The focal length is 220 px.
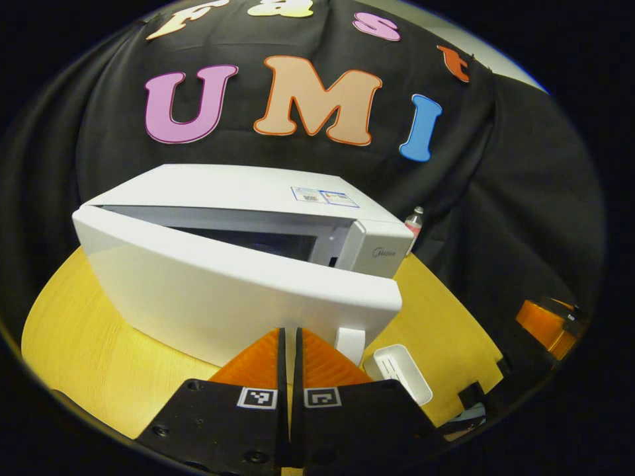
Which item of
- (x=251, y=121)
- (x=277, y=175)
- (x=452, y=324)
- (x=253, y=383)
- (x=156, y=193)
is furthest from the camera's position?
(x=251, y=121)

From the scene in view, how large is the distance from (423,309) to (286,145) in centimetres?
61.5

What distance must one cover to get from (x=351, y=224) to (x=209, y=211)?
6.09 inches

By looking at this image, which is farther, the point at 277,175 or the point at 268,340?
the point at 277,175

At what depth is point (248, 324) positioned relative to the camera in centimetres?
14.5

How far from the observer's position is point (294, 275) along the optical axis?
0.129 metres

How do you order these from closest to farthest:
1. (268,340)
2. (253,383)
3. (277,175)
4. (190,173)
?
(253,383) < (268,340) < (190,173) < (277,175)

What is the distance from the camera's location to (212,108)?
0.435 metres

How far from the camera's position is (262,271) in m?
0.125

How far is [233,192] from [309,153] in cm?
41.3

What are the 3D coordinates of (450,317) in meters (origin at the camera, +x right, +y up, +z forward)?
(0.348, -0.224, 0.427)

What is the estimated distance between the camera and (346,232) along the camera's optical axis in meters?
0.245

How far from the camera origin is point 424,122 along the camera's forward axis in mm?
529

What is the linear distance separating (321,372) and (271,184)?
10.78 inches

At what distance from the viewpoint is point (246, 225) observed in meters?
0.210

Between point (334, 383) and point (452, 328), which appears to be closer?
point (334, 383)

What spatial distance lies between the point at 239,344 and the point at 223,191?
0.197 meters

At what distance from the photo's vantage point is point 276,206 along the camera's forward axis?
0.220 metres

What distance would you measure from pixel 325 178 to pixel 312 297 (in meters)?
0.314

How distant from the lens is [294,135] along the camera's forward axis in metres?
0.533

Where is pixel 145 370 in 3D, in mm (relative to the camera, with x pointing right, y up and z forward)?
(-247, -228, 171)

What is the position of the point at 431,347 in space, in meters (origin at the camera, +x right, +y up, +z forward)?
(0.249, -0.254, 0.340)

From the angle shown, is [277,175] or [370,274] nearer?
[370,274]
